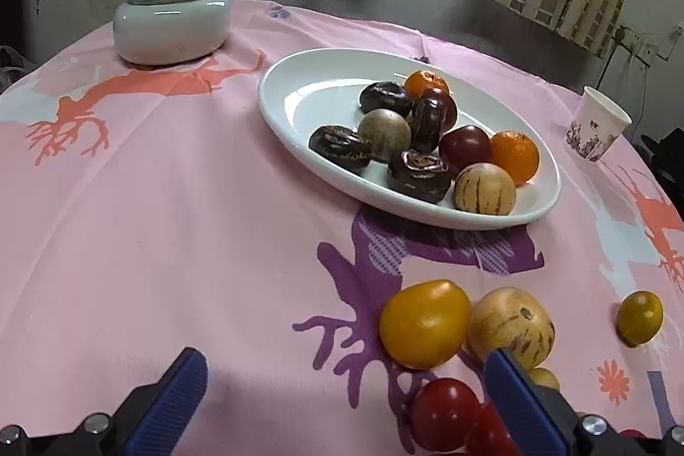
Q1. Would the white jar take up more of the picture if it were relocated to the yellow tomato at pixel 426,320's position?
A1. yes

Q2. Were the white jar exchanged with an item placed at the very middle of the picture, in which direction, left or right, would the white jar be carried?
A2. right

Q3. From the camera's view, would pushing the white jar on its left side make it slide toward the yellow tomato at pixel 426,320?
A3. yes

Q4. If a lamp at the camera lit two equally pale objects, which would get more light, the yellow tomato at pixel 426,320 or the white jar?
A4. the yellow tomato

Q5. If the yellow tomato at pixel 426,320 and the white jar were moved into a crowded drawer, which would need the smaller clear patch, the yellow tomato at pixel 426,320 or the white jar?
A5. the yellow tomato

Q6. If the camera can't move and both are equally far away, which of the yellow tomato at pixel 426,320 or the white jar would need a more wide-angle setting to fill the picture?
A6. the white jar

